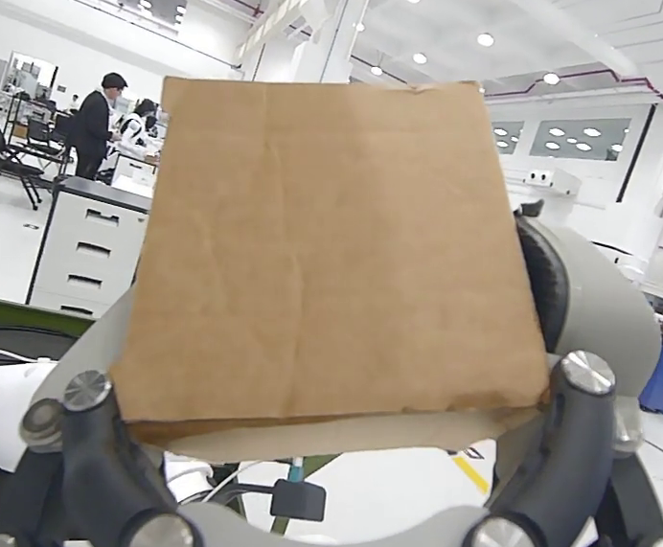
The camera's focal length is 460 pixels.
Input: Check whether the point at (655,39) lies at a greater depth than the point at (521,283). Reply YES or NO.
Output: YES.
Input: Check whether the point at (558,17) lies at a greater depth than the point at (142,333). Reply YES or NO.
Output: YES.
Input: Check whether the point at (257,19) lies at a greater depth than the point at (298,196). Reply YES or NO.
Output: YES.
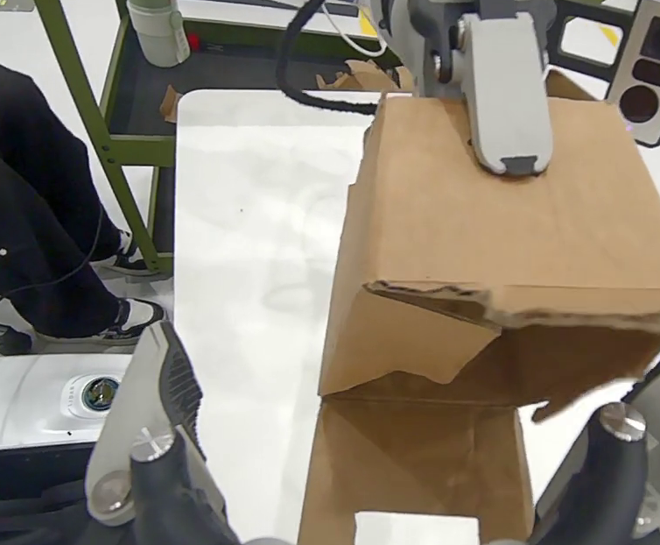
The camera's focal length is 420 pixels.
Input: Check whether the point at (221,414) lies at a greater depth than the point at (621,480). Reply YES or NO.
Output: YES.
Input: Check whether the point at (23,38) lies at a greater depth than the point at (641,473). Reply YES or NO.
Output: YES.
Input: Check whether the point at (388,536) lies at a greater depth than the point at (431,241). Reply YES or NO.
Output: YES.
